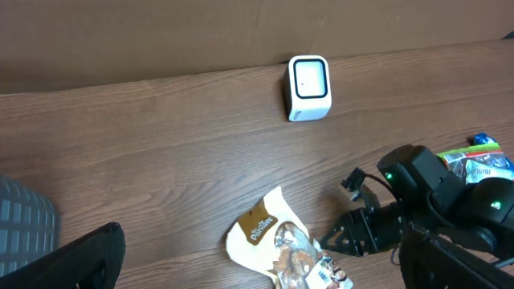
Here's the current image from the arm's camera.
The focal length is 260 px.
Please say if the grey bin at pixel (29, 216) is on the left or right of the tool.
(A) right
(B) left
(B)

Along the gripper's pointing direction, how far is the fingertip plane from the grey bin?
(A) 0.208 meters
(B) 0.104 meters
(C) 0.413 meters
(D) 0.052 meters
(A)

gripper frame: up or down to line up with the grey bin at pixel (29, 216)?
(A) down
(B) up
(A)

